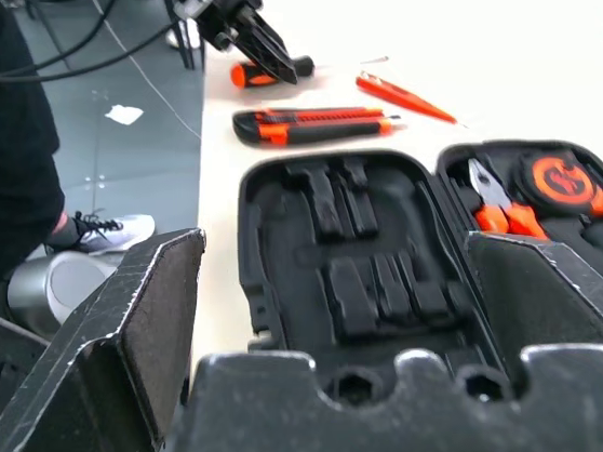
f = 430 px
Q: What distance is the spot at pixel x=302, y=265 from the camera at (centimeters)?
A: 29.0 cm or so.
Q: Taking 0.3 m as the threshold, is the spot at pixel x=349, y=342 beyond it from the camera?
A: nope
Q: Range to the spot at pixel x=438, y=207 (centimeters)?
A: Its depth is about 29.9 cm.
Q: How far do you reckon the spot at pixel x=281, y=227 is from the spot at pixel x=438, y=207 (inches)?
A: About 4.4 in.
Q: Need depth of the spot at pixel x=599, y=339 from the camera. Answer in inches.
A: Close to 2.4 in.
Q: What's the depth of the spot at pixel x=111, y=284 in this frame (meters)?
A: I'd say 0.067 m.
